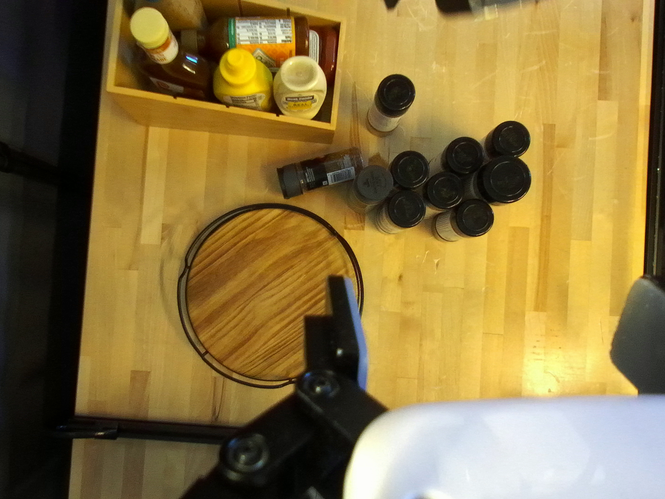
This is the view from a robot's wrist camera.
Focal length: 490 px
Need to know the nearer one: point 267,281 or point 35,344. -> Point 267,281
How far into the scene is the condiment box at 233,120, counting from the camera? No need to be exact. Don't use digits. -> Six hundred eleven millimetres
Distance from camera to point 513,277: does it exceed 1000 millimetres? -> No
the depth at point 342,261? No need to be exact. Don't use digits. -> Six hundred forty-nine millimetres
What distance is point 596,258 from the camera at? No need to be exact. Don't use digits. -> Seven hundred one millimetres
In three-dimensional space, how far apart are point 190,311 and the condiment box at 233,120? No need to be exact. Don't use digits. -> Two hundred fifty-six millimetres
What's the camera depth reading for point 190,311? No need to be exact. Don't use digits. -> Six hundred thirty-one millimetres
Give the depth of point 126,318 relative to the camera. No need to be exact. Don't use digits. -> Six hundred forty-nine millimetres
